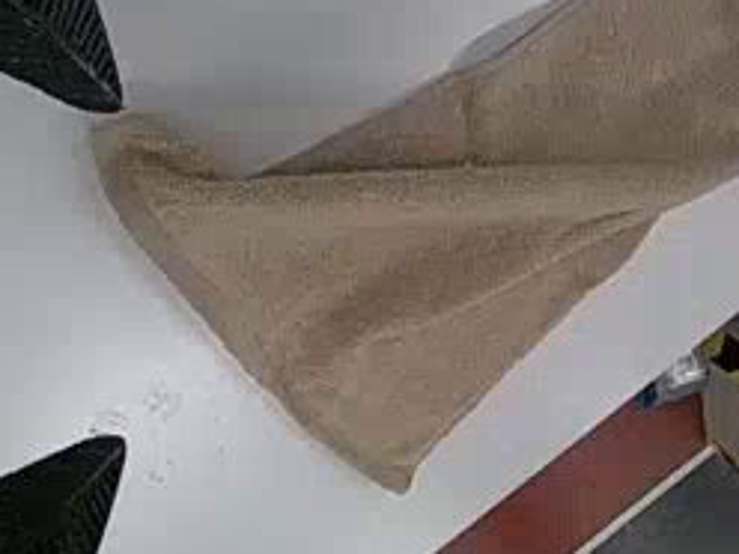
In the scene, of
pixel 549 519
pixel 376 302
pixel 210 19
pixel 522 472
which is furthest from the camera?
pixel 549 519

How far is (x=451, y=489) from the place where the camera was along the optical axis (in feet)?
1.67

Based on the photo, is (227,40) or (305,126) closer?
(227,40)

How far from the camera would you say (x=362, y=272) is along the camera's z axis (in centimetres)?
35.7

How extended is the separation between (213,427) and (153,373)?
5.5cm

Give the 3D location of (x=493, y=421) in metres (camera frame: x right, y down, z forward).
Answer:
(0.093, 0.109, 0.486)

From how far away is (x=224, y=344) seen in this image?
1.111 feet

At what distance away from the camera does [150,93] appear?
0.26 meters

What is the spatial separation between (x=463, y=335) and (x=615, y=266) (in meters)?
0.12

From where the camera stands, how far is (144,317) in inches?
12.25

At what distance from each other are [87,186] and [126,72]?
0.163 ft

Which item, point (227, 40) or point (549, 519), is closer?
point (227, 40)

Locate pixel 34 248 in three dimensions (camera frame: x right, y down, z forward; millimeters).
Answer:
(-141, -12, 273)

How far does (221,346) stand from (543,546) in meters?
2.59

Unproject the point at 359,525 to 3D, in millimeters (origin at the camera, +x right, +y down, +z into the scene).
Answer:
(-8, 183, 476)

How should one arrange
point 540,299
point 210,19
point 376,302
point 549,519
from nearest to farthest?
point 210,19, point 376,302, point 540,299, point 549,519

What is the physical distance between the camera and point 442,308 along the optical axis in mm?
375

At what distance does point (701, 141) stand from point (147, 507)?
16.12 inches

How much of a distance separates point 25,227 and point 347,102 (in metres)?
0.15

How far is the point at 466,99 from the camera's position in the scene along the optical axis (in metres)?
0.33

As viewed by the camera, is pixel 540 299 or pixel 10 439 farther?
pixel 540 299

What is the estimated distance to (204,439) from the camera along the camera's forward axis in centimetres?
36.6

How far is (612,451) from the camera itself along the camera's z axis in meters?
2.42
